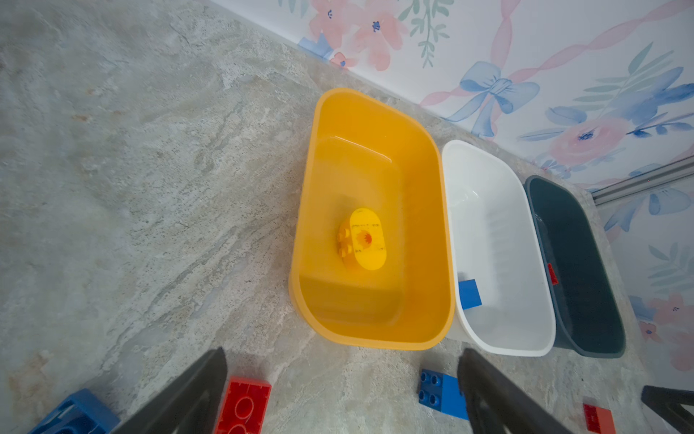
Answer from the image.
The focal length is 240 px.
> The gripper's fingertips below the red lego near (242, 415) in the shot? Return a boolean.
False
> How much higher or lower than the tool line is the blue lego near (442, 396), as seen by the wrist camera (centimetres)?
16.2 centimetres down
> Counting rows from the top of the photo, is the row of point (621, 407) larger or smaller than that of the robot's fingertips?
Larger
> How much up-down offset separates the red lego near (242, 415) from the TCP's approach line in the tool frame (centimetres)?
11.0 centimetres down
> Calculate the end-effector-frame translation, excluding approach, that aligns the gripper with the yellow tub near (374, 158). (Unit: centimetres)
5.0 centimetres right, 1.0 centimetres up
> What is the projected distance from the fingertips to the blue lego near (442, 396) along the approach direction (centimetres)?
About 7.9 centimetres
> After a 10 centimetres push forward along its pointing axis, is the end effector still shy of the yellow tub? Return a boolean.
True
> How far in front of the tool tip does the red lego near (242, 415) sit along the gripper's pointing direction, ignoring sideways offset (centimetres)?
About 4.0 centimetres
